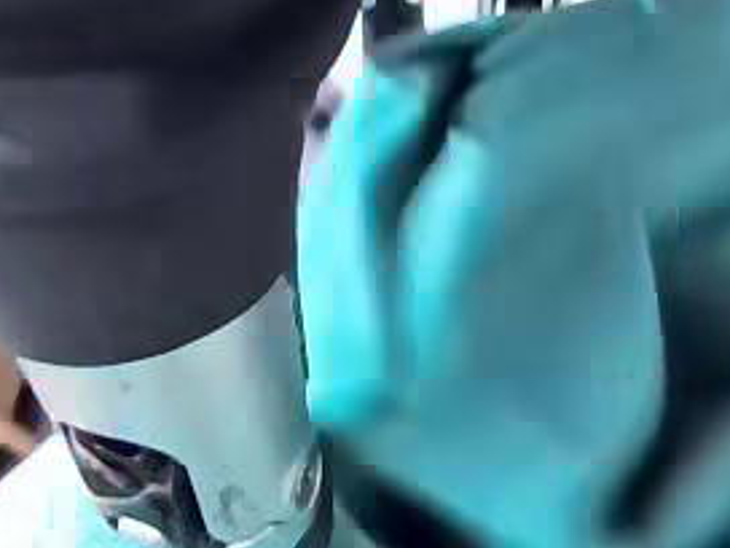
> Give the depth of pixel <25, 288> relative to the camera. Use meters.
0.073m
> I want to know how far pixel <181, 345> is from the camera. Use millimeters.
78mm
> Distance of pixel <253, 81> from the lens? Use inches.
2.4in
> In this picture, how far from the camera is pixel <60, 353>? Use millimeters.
78mm
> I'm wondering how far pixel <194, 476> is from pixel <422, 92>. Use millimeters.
62mm
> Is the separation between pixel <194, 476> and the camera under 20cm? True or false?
True
